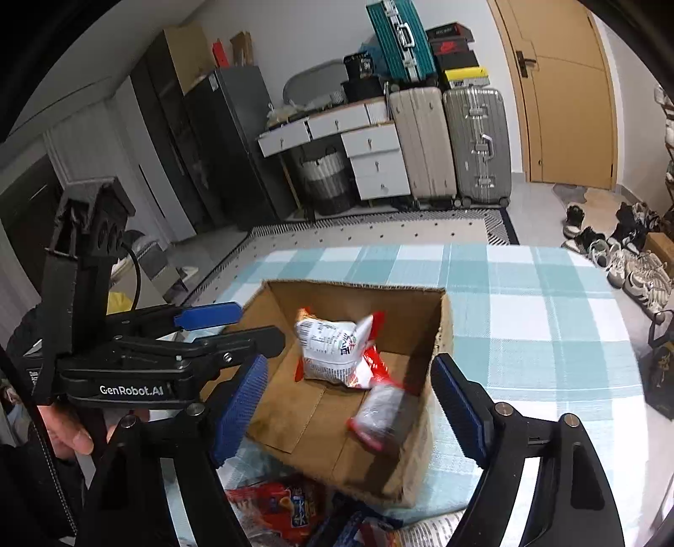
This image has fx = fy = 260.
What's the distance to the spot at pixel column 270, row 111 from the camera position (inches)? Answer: 64 in.
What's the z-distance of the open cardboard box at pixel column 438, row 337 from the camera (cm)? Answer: 16 cm.
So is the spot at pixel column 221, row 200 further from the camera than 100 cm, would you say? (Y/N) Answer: Y.
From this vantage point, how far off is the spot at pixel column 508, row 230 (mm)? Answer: 1128 mm.
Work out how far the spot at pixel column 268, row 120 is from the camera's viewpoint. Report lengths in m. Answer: 1.62 m.
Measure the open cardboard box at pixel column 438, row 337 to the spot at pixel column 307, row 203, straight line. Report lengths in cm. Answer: 197 cm.
